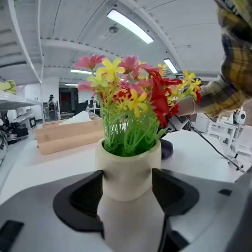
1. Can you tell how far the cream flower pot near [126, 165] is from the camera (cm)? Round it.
approx. 8 centimeters
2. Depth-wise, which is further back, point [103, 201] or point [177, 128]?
point [177, 128]
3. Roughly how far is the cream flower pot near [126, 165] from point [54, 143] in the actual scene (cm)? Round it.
approx. 25 centimeters
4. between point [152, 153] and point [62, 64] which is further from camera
point [62, 64]
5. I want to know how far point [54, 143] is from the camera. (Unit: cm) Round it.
approx. 20 centimeters
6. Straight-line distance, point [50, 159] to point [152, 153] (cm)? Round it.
approx. 26 centimeters
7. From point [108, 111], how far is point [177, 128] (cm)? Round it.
approx. 22 centimeters
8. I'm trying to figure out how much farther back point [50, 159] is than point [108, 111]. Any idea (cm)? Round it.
approx. 8 centimeters
